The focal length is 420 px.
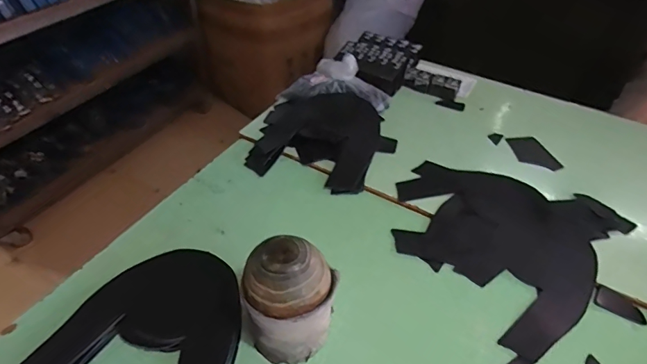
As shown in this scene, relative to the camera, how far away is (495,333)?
571 millimetres

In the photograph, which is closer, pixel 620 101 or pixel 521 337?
pixel 521 337

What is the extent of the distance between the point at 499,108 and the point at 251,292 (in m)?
0.758

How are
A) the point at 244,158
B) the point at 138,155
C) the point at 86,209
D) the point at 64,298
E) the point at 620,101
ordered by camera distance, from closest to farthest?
1. the point at 64,298
2. the point at 244,158
3. the point at 620,101
4. the point at 86,209
5. the point at 138,155

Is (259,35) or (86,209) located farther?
(259,35)

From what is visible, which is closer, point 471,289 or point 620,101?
point 471,289

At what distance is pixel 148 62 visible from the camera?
175.4cm

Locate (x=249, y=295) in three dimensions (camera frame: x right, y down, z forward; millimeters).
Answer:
(-80, 123, 454)

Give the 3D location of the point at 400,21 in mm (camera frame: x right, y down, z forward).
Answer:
(361, -747, 1950)

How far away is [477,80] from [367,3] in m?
1.050

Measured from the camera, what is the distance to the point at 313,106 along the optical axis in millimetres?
883

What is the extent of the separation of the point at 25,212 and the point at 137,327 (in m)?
1.252

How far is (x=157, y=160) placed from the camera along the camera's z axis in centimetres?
191.6

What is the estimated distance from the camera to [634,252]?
26.11 inches

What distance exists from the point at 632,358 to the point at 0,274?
178.7 cm

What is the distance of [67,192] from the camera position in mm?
1615

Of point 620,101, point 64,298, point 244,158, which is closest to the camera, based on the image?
point 64,298

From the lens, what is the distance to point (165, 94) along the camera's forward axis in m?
1.903

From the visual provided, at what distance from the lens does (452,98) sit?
97.2cm

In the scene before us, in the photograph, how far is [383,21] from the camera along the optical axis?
1.918 meters

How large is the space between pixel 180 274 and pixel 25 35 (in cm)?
110.3

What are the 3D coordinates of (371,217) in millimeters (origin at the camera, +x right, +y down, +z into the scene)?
(82, 61, 712)

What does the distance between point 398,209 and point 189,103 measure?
155.7cm
